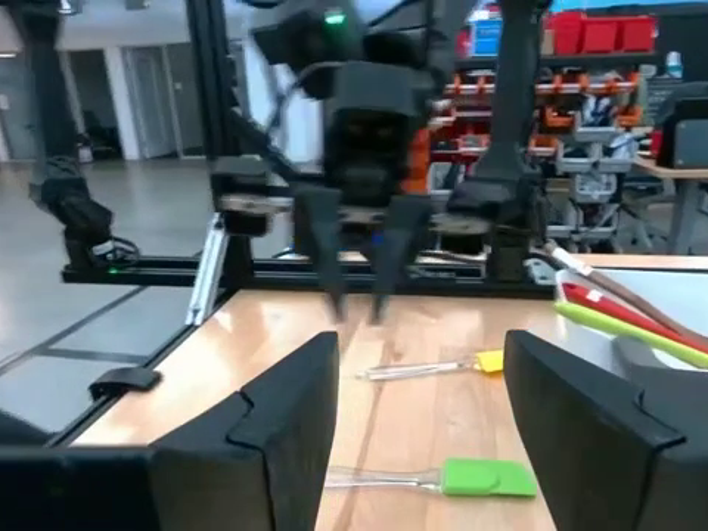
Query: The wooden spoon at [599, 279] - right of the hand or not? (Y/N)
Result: Y
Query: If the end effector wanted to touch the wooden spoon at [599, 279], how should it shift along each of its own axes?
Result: 0.200 meters right, 0.111 meters down, 0.319 meters forward
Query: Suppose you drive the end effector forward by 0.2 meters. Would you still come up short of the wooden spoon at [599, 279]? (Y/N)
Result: Y
